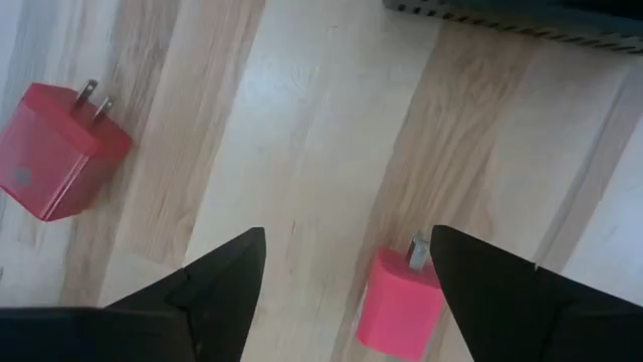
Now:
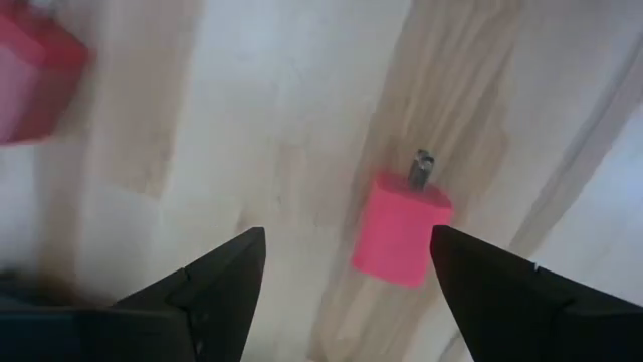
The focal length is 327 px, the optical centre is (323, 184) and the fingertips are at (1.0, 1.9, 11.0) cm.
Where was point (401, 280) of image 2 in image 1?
[404, 354]
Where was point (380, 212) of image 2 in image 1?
[382, 287]
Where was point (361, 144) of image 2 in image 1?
[364, 223]
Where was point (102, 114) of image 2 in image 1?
[136, 191]
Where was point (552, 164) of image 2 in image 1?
[534, 246]
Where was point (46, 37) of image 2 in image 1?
[99, 131]
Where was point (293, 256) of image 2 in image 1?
[300, 327]
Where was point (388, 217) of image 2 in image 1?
[390, 294]
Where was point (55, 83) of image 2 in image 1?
[100, 167]
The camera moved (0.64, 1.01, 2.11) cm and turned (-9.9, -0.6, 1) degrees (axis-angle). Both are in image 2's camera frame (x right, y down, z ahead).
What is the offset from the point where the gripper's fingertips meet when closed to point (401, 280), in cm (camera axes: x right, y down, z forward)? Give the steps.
Match in image 1: (404, 354)
Lens distortion: small
Corrected for the turn = (404, 354) rotated by (9.9, 0.6, -1) degrees = (404, 287)
Disparity in y = 287 − 280 = 7 px, too small to triangulate
Depth ≈ 14.9 cm
Right of the camera = (x − centre x) × depth / focal length = (401 − 323) × 14.9 / 327 = 3.6 cm
Down from the camera = (y − centre y) × depth / focal length = (280 − 184) × 14.9 / 327 = 4.4 cm
From the fingertips = (right, down, depth) − fingertips = (3.6, 4.4, 14.9) − (1.0, 1.9, 11.0) = (2.6, 2.5, 3.9) cm
Between the fingers? no
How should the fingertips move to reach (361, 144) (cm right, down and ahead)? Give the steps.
Match in image 1: (364, 223)
Lens distortion: small
Corrected for the turn = (364, 223) rotated by (9.9, 0.6, -1) degrees = (367, 166)
Disparity in y = 166 − 144 = 22 px
Pixels from centre = 166 − 184 = -18 px
Depth = (focal length × move down − pixels from centre × move ahead) / disparity = (327 × 1.01 − (-18) × 2.11) / 22 = (330.27 − (-37.98)) / 22 = 368.25 / 22 = 16.7 cm
Right of the camera = (x − centre x) × depth / focal length = (361 − 323) × 16.7 / 327 = 1.9 cm
Down from the camera = (y − centre y) × depth / focal length = (144 − 184) × 16.7 / 327 = -2.0 cm
From the fingertips = (right, down, depth) − fingertips = (1.9, -2.0, 16.7) − (1.0, 1.9, 11.0) = (0.9, -3.9, 5.7) cm
Between the fingers? no
